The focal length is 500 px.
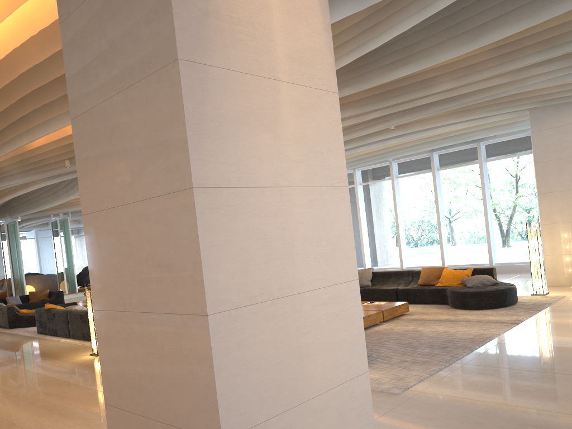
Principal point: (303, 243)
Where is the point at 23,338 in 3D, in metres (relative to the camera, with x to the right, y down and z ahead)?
(-6.12, 2.09, 10.84)

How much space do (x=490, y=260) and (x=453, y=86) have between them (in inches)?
281

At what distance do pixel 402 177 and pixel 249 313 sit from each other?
43.1 ft

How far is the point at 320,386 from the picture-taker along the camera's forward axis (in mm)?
2976

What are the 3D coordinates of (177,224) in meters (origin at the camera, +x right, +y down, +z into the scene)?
(-0.64, -0.09, 2.51)

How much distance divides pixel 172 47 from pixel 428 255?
43.1 feet

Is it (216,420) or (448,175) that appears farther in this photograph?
(448,175)

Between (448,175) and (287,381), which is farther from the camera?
(448,175)

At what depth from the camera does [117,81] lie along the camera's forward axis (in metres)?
2.79

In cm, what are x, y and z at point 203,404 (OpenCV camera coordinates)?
(-51, 81, 250)

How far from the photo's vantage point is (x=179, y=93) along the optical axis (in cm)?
241

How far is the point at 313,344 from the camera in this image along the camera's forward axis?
2954mm

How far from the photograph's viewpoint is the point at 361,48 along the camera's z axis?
5522 mm

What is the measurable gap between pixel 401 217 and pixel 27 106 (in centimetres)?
1087

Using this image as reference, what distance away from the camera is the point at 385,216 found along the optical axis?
51.3ft

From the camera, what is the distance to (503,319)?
7.33 meters

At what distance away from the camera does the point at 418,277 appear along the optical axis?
400 inches

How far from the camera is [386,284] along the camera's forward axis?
10.5 m

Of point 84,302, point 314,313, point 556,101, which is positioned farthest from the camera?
point 84,302

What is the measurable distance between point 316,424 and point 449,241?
12103mm

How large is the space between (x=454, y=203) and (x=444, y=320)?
7085 millimetres

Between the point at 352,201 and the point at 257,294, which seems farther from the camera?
the point at 352,201

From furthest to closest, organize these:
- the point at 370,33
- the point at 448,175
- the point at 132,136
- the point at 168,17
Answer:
1. the point at 448,175
2. the point at 370,33
3. the point at 132,136
4. the point at 168,17
